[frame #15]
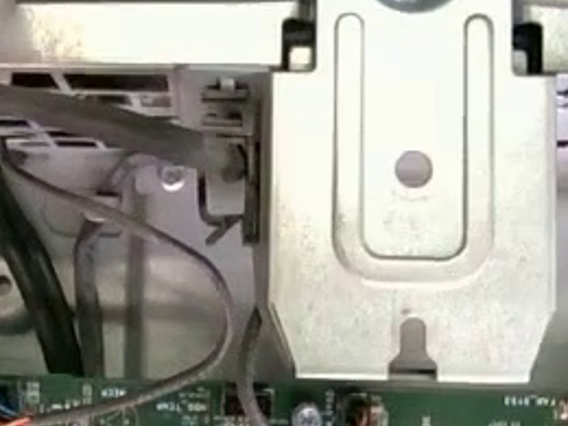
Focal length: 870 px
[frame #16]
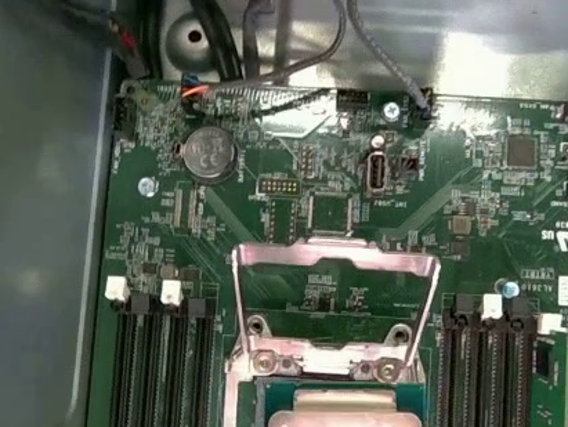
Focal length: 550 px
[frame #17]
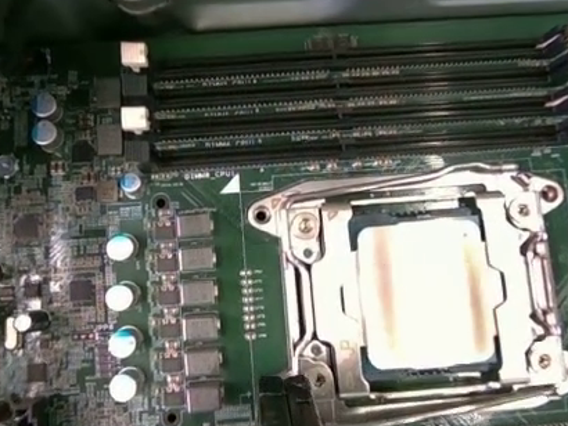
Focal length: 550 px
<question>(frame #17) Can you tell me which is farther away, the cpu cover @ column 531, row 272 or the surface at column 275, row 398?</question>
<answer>cpu cover @ column 531, row 272</answer>
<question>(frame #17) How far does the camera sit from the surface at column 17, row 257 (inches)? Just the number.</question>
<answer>6.6</answer>
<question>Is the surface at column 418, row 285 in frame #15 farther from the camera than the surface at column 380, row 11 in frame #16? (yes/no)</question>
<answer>no</answer>
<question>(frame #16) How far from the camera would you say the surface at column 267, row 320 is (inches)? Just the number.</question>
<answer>8.3</answer>
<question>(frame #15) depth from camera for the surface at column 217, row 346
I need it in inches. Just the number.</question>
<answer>9.1</answer>
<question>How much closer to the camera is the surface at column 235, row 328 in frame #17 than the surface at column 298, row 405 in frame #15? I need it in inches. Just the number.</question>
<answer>2.1</answer>
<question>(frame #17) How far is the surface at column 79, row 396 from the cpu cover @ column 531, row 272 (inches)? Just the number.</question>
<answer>5.7</answer>
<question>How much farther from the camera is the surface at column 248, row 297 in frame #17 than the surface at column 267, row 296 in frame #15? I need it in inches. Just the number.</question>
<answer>1.0</answer>
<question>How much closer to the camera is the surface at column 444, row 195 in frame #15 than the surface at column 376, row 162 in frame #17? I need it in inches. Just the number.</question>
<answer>1.1</answer>
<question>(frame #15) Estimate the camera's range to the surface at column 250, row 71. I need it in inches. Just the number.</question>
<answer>6.1</answer>
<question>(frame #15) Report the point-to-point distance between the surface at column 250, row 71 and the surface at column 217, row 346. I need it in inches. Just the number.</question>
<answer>3.9</answer>
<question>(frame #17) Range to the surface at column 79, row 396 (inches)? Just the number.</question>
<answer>6.5</answer>
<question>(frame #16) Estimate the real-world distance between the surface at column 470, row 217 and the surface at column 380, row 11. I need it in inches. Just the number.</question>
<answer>3.8</answer>
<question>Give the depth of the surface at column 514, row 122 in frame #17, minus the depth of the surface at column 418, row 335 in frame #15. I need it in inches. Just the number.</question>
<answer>1.4</answer>
